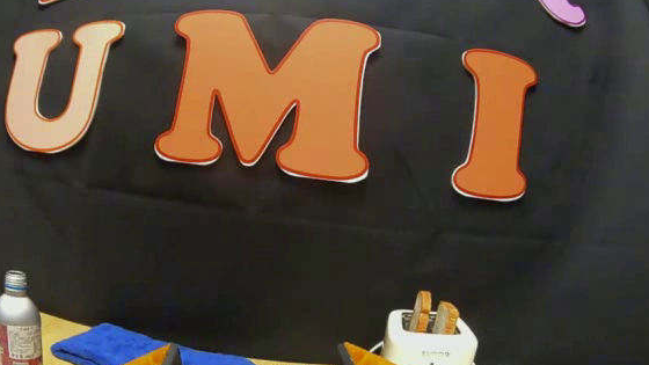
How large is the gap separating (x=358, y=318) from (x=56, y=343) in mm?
532

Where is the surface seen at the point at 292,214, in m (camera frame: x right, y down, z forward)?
(-0.053, 0.062, 0.621)

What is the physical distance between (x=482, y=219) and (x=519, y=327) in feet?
0.941

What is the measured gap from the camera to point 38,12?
581mm

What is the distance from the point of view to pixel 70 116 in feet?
1.918

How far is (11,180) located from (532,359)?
1190mm

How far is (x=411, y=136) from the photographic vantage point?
626 millimetres

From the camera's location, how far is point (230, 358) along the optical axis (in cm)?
53.8

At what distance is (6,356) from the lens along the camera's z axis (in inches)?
9.95

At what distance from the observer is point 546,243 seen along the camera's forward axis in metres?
0.637

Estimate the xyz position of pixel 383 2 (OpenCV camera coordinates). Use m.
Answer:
(0.127, -0.388, 0.637)

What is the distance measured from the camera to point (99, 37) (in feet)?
1.936

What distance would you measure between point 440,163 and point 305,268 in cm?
31.1

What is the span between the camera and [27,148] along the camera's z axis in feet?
1.867

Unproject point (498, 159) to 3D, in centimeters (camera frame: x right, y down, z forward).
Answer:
(32.1, -4.8, 62.8)

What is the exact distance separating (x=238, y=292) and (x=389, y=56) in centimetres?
54.7

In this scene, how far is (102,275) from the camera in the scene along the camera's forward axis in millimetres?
591

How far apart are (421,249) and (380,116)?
0.886ft
